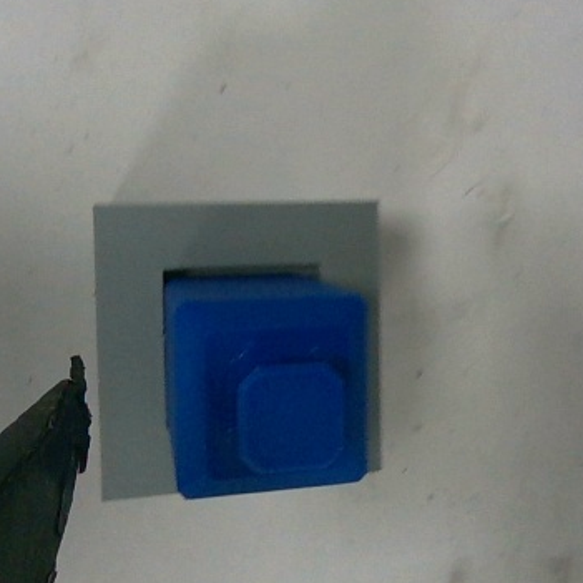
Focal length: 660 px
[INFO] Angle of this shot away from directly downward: 15°
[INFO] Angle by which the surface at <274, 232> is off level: 0°
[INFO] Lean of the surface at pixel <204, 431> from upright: 68°
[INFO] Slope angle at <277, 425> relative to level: 2°
